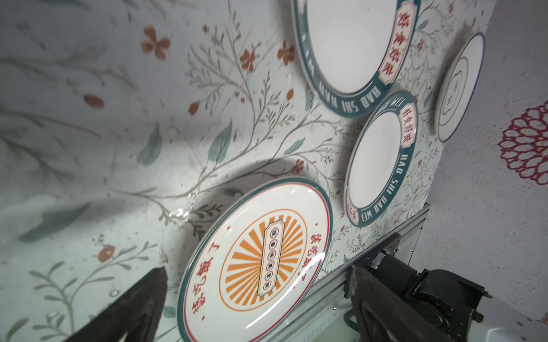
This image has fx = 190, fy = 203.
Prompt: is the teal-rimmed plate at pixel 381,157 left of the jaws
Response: No

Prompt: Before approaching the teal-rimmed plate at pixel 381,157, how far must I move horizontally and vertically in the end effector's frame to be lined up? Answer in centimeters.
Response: Shift 18.2 centimeters right and 2.7 centimeters down.

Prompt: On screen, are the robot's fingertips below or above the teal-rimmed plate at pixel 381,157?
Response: In the photo, the robot's fingertips are below the teal-rimmed plate at pixel 381,157.

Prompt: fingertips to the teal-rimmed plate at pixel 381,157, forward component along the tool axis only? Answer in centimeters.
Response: Around 20.3 centimeters forward.

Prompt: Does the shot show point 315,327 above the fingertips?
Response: No.

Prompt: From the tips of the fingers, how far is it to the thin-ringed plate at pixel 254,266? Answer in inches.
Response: 3.9 inches.

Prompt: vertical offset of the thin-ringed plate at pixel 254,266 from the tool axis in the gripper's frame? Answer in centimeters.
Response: It's 7.5 centimeters down in the gripper's frame.

